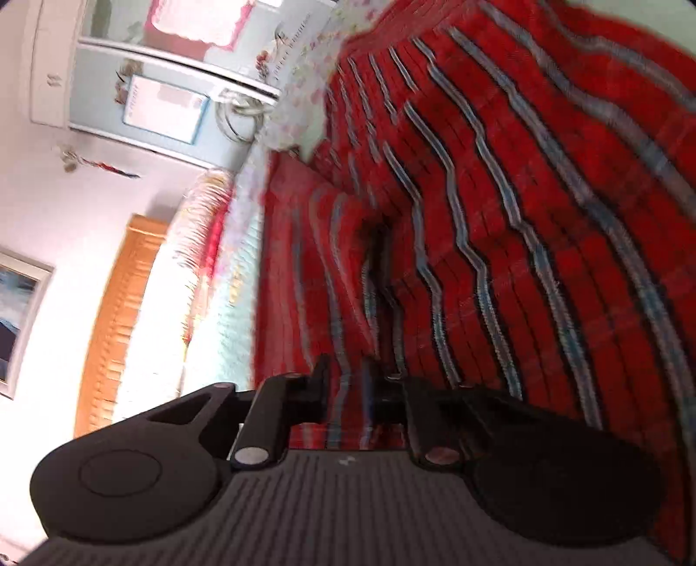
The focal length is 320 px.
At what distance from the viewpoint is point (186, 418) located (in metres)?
0.070

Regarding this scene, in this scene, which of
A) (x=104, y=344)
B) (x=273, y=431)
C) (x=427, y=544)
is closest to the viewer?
(x=427, y=544)

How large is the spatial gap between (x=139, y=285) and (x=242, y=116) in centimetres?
118.2

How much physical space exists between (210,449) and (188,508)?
2.3 centimetres

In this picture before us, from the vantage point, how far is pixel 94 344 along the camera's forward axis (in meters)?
1.063

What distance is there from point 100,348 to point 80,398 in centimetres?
24.1

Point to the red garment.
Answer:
(500, 218)

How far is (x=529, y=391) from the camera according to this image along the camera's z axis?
91 millimetres

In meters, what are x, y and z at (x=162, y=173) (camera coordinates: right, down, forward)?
(-1.259, -0.753, 1.827)

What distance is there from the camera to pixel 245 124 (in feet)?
5.870

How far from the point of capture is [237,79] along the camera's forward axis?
153.1 centimetres

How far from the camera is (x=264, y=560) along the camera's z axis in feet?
0.107

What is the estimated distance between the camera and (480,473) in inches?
1.91

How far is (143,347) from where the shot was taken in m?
0.845

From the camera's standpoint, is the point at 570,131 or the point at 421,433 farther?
the point at 570,131

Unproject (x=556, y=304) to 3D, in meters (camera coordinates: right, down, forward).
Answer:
(0.065, 0.006, 0.090)

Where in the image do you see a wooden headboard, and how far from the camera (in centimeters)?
[118, 322], 116.8 centimeters

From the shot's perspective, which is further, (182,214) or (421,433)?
(182,214)
